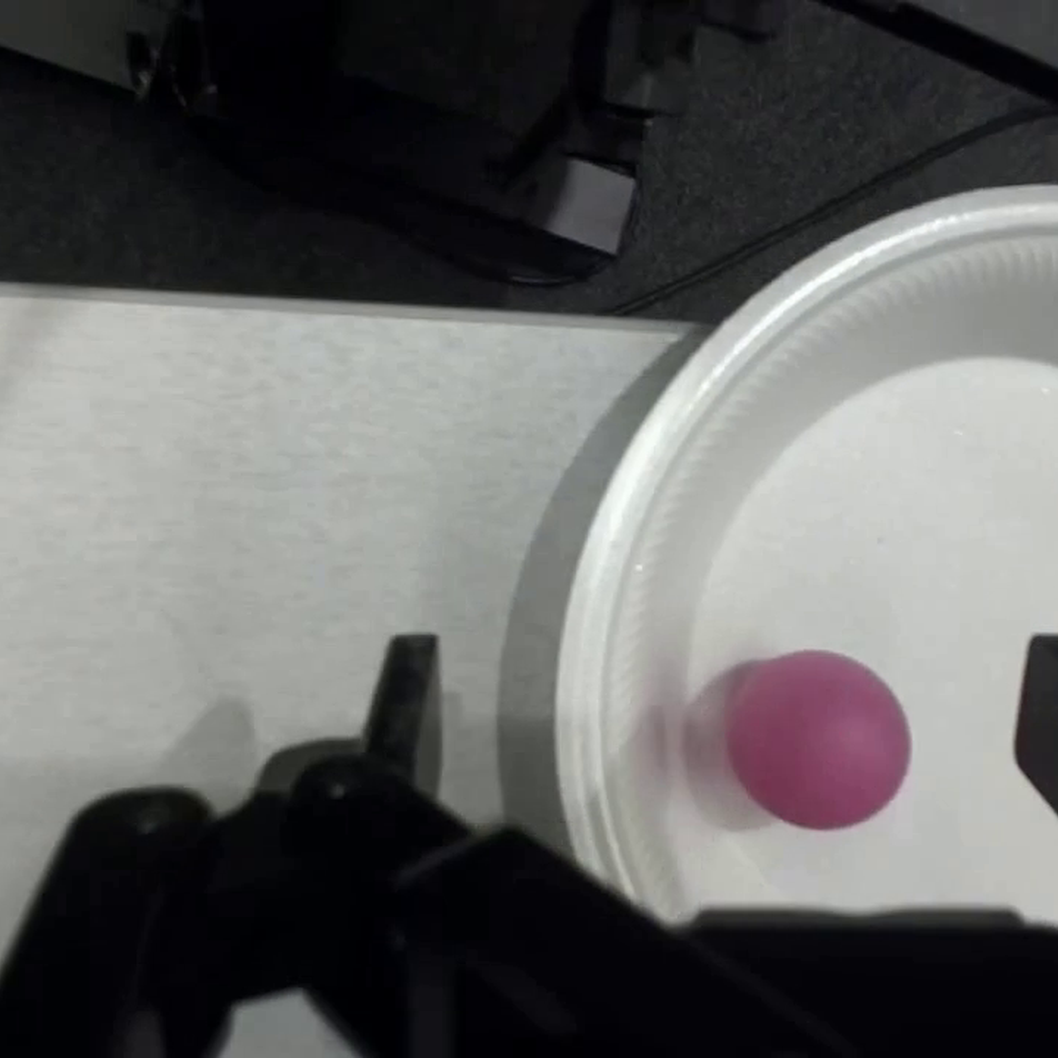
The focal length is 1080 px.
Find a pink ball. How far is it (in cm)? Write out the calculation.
Location: (819, 739)
Endpoints: (725, 740), (910, 740)
Apparent span = 910 - 725 = 185 px
True span ~ 3.9 cm
Distance from the camera = focal length * true span / apparent span = 1080 * 3.9 / 185 = 22.8 cm
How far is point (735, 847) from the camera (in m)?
0.262
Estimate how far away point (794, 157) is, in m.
1.072
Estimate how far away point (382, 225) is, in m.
1.005
